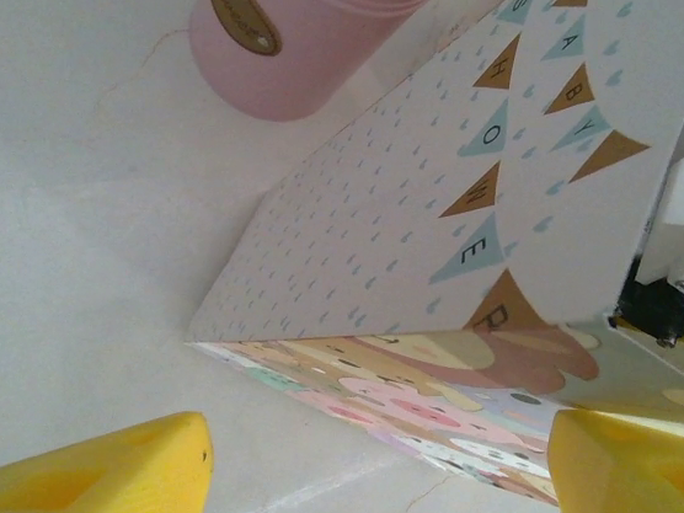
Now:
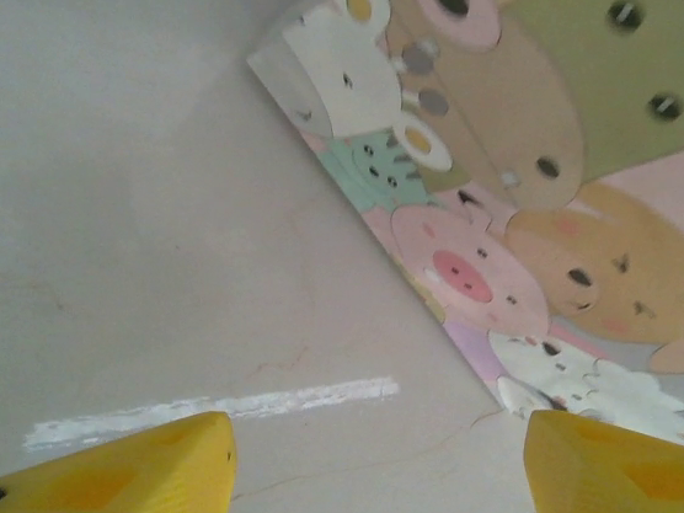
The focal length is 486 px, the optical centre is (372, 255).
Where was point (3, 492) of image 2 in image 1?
on the gripper
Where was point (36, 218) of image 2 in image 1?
hidden
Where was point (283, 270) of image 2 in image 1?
[240, 456]
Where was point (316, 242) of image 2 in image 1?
[258, 432]
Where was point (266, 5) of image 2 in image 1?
[191, 312]
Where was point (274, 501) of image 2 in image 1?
out of view
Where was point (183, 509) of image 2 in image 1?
on the gripper
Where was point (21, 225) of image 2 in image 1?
hidden
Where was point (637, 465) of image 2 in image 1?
on the gripper
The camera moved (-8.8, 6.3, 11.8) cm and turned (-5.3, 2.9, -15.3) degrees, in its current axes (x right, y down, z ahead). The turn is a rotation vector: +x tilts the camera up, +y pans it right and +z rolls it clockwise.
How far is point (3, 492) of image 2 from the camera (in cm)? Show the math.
Same point in image 1: it moves with the camera, so can't triangulate
Estimated depth ≈ 6.3 cm
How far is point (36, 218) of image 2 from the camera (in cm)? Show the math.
Same point in image 1: hidden, so can't triangulate
Estimated depth ≈ 14.0 cm
